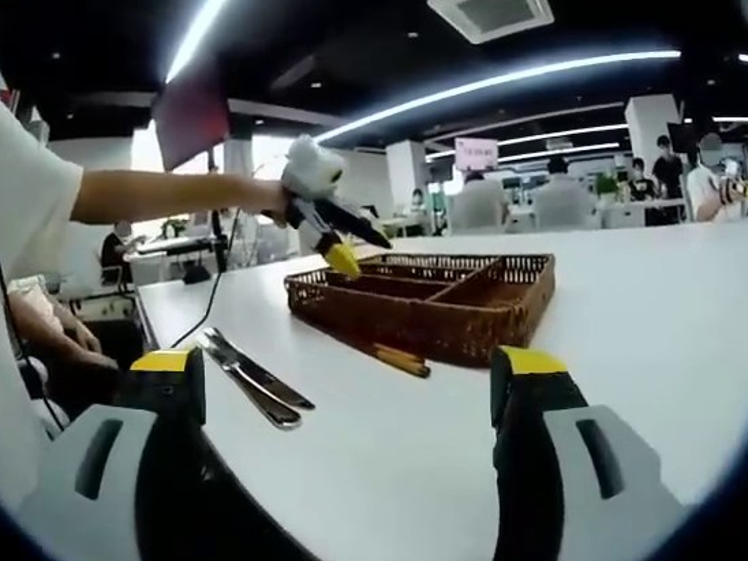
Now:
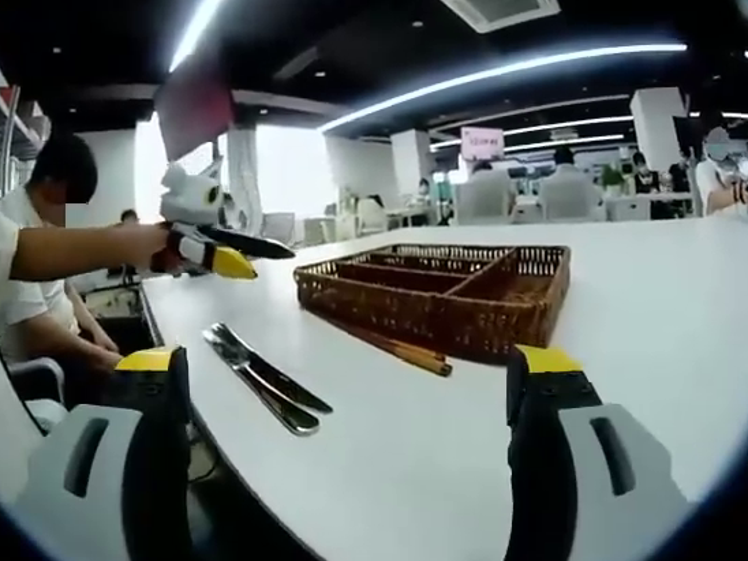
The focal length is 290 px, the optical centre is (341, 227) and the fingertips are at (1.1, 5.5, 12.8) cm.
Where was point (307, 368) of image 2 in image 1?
[293, 369]
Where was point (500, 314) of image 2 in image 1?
[476, 319]
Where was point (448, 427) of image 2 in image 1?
[425, 426]
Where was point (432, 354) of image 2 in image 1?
[412, 357]
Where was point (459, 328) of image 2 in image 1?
[438, 332]
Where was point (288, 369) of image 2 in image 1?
[275, 369]
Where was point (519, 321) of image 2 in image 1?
[495, 325]
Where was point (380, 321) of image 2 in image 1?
[364, 326]
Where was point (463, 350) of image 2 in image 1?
[442, 353]
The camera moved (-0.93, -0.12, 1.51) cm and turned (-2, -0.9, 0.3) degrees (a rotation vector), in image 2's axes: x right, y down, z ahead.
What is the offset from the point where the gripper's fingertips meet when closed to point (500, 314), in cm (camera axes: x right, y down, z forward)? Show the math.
Same point in image 1: (476, 319)
Lens distortion: too large to triangulate
Estimated depth ≈ 19.5 cm
Right of the camera ≈ 12.4 cm
Down from the camera ≈ 6.8 cm
Offset = (right, down, depth) - fingertips = (12.4, 6.8, 19.5) - (1.1, 5.5, 12.8) = (11.3, 1.3, 6.7) cm
Between the fingers? no
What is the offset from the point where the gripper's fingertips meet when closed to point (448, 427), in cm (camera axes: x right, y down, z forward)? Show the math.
Same point in image 1: (425, 426)
Lens distortion: too large to triangulate
Estimated depth ≈ 13.9 cm
Right of the camera ≈ 6.6 cm
Down from the camera ≈ 12.5 cm
Offset = (right, down, depth) - fingertips = (6.6, 12.5, 13.9) - (1.1, 5.5, 12.8) = (5.5, 7.0, 1.1) cm
Between the fingers? no
